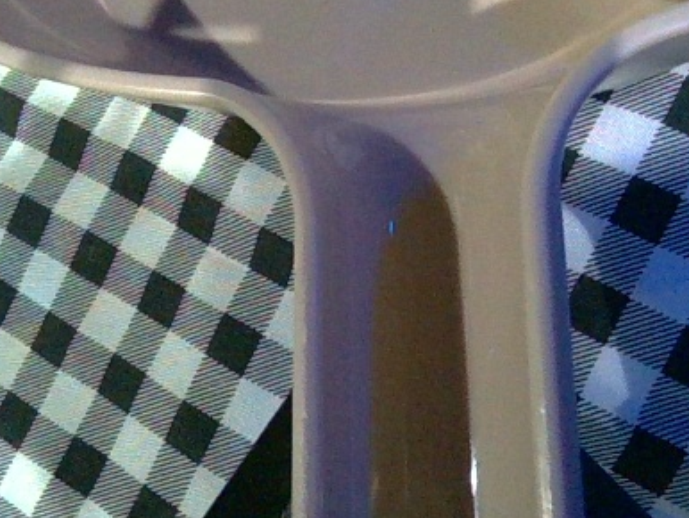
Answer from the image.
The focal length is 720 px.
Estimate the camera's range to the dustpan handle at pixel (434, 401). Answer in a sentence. From where the picture was taken, the dustpan handle at pixel (434, 401) is about 8.4 centimeters away.
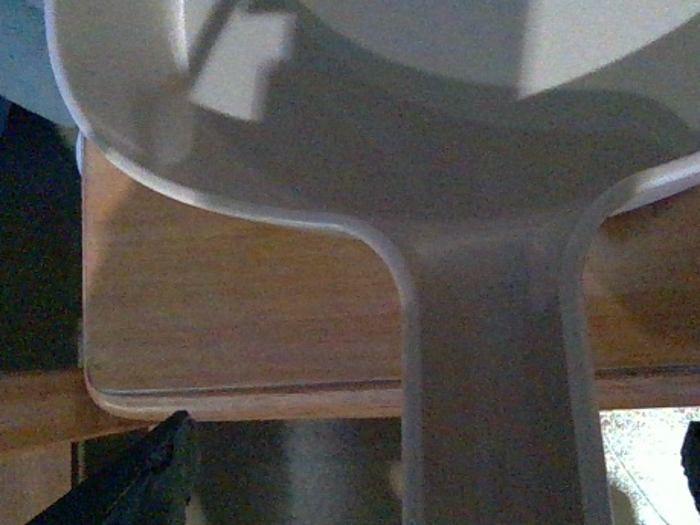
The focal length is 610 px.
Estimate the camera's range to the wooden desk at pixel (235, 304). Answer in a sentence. From where the picture was taken, the wooden desk at pixel (235, 304) is about 20.0 centimeters away.
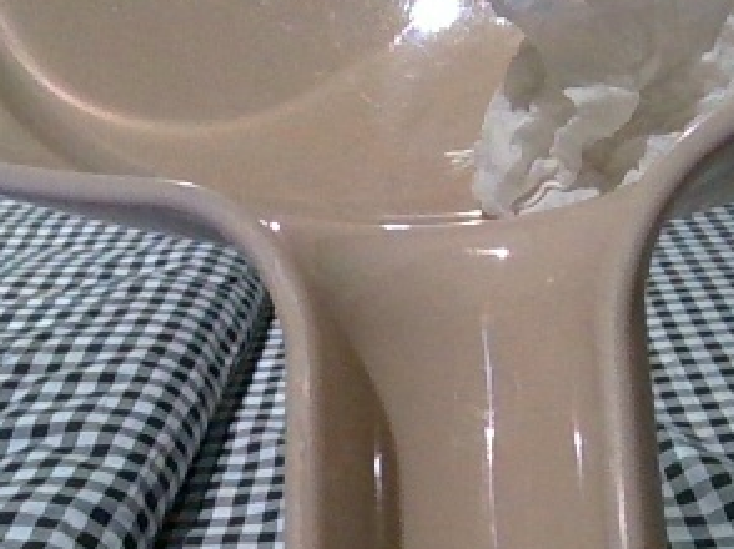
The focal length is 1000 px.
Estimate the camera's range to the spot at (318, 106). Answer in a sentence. From where the picture was taken, the spot at (318, 106) is about 17.0 centimeters away.
